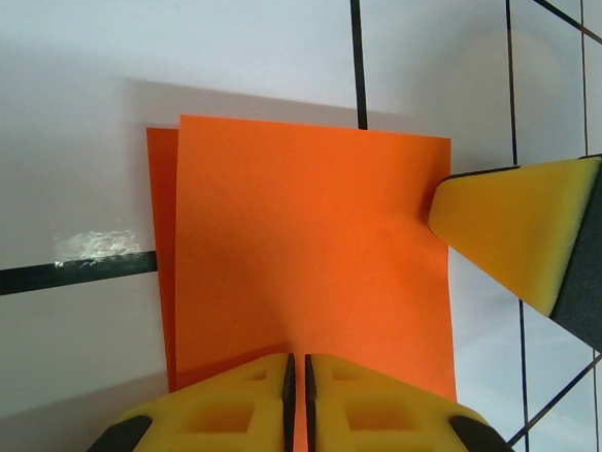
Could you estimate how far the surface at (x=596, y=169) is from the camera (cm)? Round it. 8cm
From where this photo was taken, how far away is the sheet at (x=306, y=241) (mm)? 99mm
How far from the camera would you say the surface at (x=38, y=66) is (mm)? 66mm
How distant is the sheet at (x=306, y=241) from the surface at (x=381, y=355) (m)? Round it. 0.04m
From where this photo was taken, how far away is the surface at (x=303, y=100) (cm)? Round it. 10cm
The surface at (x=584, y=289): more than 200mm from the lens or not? no
